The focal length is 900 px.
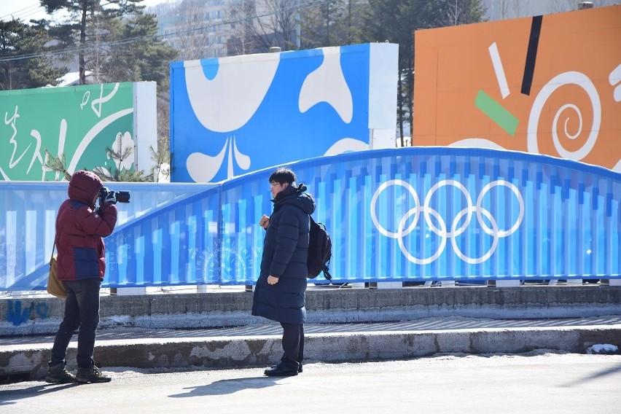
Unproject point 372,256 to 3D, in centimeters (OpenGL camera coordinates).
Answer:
(64, -52, -945)

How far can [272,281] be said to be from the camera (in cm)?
675

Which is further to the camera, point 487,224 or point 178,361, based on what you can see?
point 487,224

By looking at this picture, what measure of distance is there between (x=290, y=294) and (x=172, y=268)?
98.8 inches

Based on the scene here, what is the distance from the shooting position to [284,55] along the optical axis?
1694 cm

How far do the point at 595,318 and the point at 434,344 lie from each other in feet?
8.64

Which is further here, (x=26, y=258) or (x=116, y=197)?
(x=26, y=258)

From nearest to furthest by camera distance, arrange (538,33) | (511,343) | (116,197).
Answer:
1. (116,197)
2. (511,343)
3. (538,33)

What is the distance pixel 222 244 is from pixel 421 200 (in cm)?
215

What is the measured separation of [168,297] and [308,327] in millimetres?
1446

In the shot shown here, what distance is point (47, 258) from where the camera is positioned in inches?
346

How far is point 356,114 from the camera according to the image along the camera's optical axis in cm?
1568

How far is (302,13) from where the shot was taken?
5969 cm

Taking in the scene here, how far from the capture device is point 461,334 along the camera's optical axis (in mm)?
8008

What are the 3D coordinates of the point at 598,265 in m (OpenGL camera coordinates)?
(3.17, -0.65, -9.93)

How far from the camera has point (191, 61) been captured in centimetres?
1870

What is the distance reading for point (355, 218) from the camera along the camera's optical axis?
943cm

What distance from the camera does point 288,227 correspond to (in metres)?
6.77

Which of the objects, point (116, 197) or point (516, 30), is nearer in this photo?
point (116, 197)

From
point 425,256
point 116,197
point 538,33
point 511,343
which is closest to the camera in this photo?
point 116,197

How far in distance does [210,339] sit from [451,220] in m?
3.27

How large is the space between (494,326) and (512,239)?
4.11 ft

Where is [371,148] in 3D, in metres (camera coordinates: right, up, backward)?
(1.04, 1.01, -15.49)
